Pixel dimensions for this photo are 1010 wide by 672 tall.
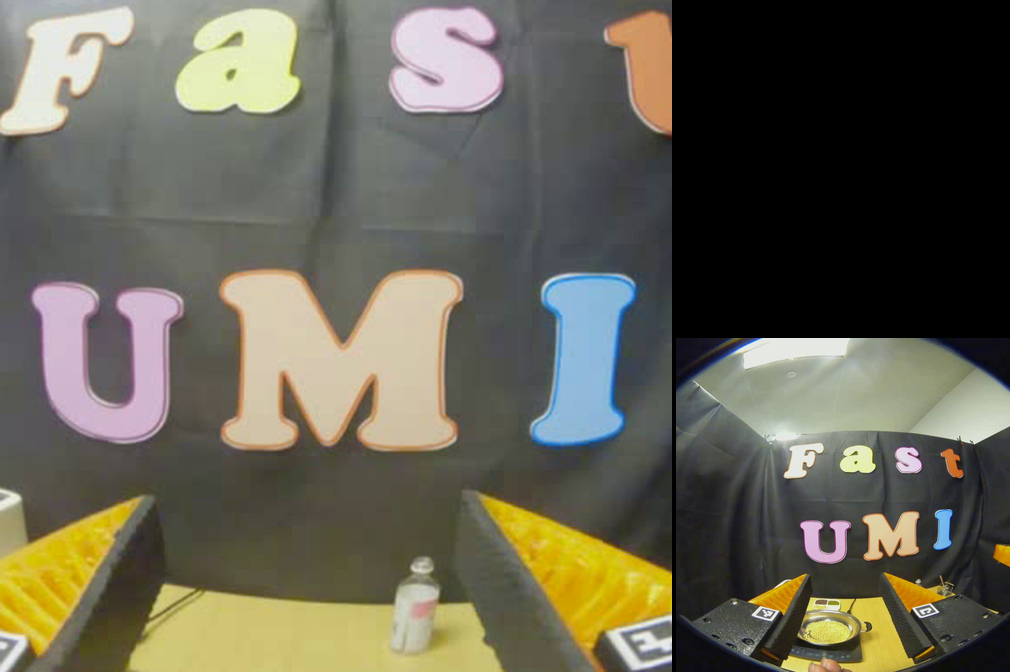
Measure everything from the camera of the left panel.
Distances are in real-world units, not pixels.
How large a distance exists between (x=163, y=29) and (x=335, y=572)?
1.268 metres

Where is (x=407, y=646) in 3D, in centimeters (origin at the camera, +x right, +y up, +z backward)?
(11.1, -53.0, -72.9)

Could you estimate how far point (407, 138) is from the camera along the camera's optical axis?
953 millimetres

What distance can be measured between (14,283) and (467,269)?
2.758 feet

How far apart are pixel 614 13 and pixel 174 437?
1.365 metres

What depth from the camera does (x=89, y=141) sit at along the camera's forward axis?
0.983m

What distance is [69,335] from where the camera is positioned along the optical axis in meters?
0.936

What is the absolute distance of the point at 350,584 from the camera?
92.7 centimetres

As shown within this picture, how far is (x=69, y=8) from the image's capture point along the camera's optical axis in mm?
1029

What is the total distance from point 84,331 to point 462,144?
779 millimetres

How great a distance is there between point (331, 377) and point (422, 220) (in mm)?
337

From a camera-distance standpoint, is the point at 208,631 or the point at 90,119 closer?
the point at 208,631

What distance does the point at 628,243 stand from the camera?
0.919 m

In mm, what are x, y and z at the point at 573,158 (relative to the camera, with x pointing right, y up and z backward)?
(446, 360, -937)

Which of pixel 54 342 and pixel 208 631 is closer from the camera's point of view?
pixel 208 631

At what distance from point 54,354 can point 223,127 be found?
567 millimetres

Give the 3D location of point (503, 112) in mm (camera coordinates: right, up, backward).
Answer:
(321, 466, -954)

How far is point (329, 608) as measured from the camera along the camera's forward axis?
909mm

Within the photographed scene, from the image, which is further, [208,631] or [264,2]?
[264,2]

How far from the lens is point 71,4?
1.032m

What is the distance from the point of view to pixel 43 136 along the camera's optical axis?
0.994m
